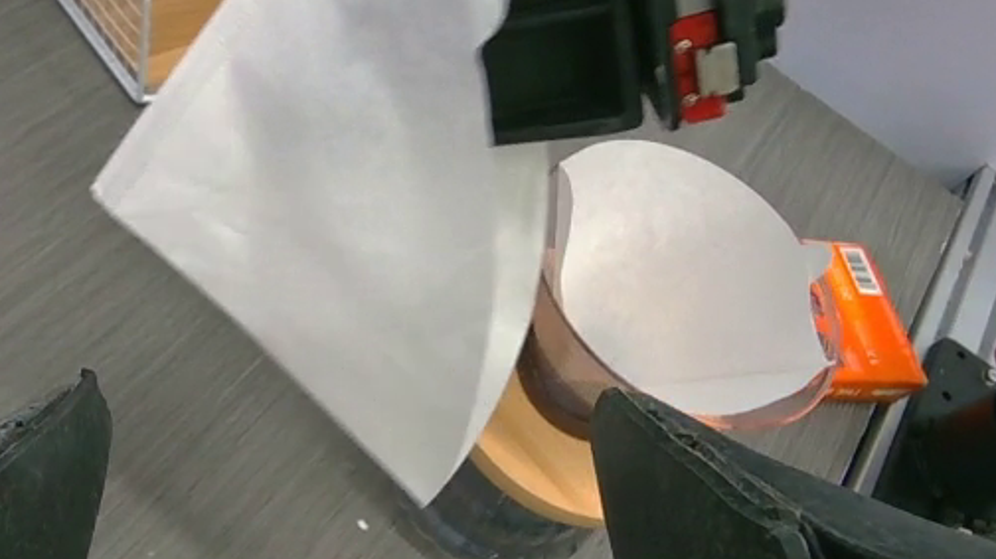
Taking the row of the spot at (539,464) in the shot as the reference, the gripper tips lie above it.
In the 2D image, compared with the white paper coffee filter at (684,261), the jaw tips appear lower.
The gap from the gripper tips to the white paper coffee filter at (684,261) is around 7.0 in.
